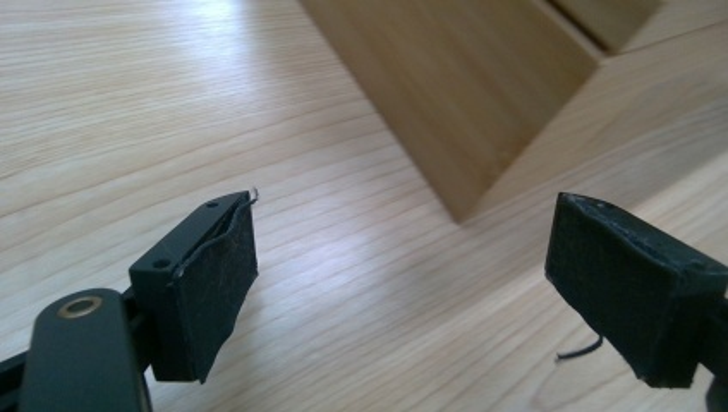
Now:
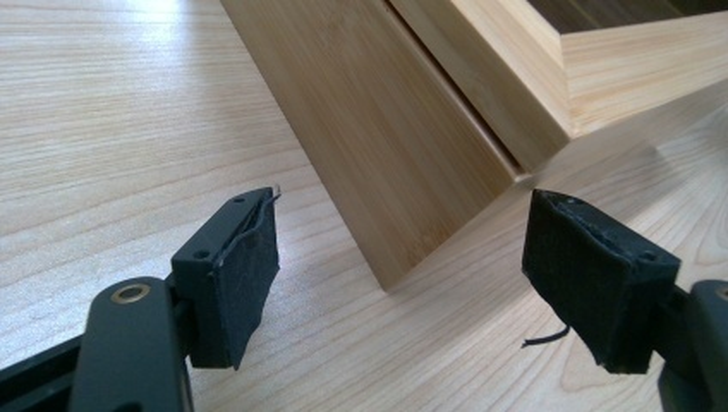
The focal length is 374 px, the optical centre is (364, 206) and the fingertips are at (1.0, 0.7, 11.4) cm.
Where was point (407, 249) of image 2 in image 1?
[482, 171]
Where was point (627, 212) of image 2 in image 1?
[697, 157]
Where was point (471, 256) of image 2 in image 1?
[540, 194]
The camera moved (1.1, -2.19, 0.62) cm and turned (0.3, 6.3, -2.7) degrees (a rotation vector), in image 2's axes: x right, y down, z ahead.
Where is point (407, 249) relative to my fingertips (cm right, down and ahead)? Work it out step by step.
Match in image 1: (482, 171)
Lens distortion: small
With the camera's turn undone = (482, 171) rotated by (-0.3, -6.3, 2.7) degrees = (440, 178)
Shift in y = 178 − 249 = -71 px
Pixels from centre = 178 − 206 = -28 px
Depth = (focal length × move down − pixels from centre × move ahead) / shift = (374 × (-2.19) − (-28) × 0.62) / (-71) = (-819.06 − (-17.36)) / (-71) = -801.7 / (-71) = 11.3 cm
Right of the camera = (x − centre x) × depth / focal length = (407 − 364) × 11.3 / 374 = 1.3 cm
Down from the camera = (y − centre y) × depth / focal length = (249 − 206) × 11.3 / 374 = 1.3 cm
From the fingertips = (right, down, depth) − fingertips = (1.3, 1.3, 11.3) − (1.0, 0.7, 11.4) = (0.3, 0.6, -0.1) cm
If I closed now, would that point be between the fingertips? yes
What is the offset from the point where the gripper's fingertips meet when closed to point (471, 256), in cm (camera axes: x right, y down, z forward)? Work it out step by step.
Match in image 1: (540, 194)
Lens distortion: small
With the camera's turn undone = (540, 194) rotated by (-0.3, -6.3, 2.7) degrees = (492, 203)
Shift in y = 203 − 256 = -53 px
Pixels from centre = 203 − 206 = -3 px
Depth = (focal length × move down − pixels from centre × move ahead) / shift = (374 × (-2.19) − (-3) × 0.62) / (-53) = (-819.06 − (-1.86)) / (-53) = -817.2 / (-53) = 15.4 cm
Right of the camera = (x − centre x) × depth / focal length = (471 − 364) × 15.4 / 374 = 4.4 cm
Down from the camera = (y − centre y) × depth / focal length = (256 − 206) × 15.4 / 374 = 2.1 cm
From the fingertips = (right, down, depth) − fingertips = (4.4, 2.1, 15.4) − (1.0, 0.7, 11.4) = (3.4, 1.4, 4.0) cm
If I closed now, would that point be between the fingertips? no
